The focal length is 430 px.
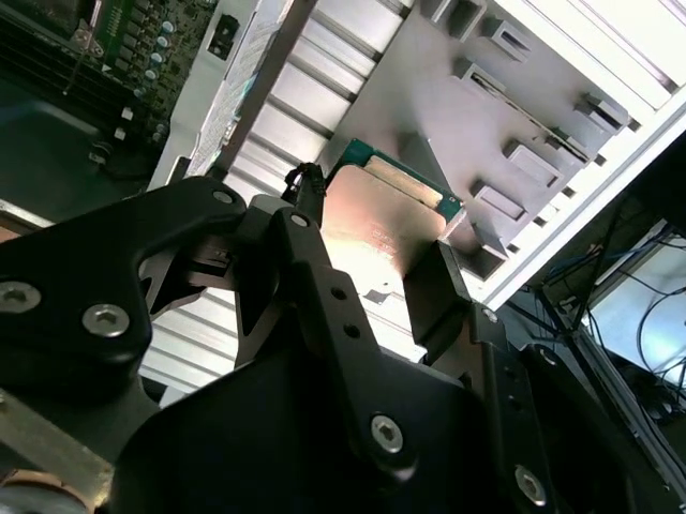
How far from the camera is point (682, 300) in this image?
1.390 meters

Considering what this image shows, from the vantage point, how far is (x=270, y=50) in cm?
34.1

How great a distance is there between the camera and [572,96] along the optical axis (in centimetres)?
36.9

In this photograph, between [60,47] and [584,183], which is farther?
[584,183]

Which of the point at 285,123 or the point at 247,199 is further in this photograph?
the point at 247,199

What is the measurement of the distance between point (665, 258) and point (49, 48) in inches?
61.97

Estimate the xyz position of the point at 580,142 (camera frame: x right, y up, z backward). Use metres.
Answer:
(0.221, 0.103, -0.390)

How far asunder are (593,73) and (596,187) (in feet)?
0.375

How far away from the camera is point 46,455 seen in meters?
0.061

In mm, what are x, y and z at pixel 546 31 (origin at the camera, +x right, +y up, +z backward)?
(168, 183, -345)

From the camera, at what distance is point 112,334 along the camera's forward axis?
0.064m

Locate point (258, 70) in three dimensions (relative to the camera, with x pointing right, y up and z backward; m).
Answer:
(-0.068, 0.150, -0.346)

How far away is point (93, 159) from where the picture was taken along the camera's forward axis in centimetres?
34.1

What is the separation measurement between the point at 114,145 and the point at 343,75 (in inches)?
8.30

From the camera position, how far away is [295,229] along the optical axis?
0.356 feet

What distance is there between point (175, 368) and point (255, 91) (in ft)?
1.268

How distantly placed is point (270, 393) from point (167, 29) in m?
0.345

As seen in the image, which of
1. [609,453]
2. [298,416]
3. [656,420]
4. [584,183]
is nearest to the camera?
[298,416]

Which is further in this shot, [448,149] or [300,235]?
[448,149]

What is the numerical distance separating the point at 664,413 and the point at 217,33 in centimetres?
223.8

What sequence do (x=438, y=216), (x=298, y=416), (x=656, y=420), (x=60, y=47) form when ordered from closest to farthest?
(x=298, y=416)
(x=438, y=216)
(x=60, y=47)
(x=656, y=420)

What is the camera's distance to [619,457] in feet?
0.292

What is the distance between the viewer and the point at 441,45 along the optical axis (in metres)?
0.349
